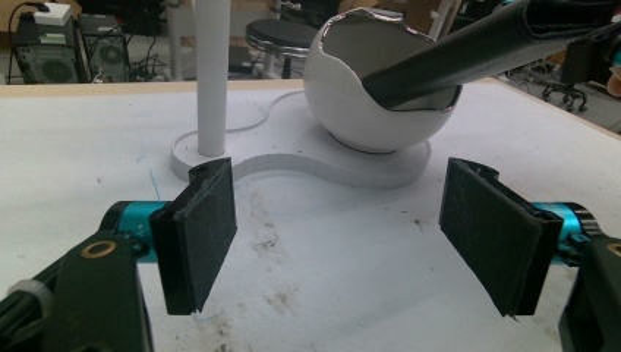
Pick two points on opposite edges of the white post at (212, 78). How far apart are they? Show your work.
Real size ≈ 1.8 cm
Opposite edges: (198, 78), (226, 78)
Apparent size = 226 - 198 = 28 px
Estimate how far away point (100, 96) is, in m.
0.311
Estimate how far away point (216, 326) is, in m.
0.155
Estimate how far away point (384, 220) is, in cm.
24.2
